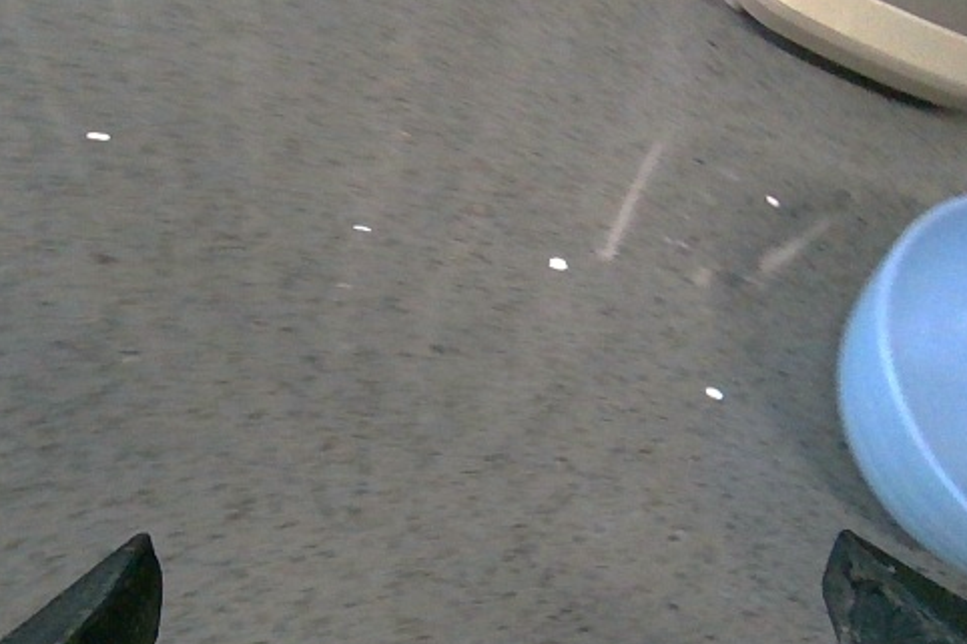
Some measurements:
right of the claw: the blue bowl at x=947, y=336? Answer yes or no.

yes

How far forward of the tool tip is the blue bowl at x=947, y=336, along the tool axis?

roughly 0.187 metres

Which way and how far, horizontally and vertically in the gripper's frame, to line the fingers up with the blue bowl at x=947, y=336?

0.190 metres right, 0.059 metres down

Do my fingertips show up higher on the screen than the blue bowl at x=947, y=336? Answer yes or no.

no

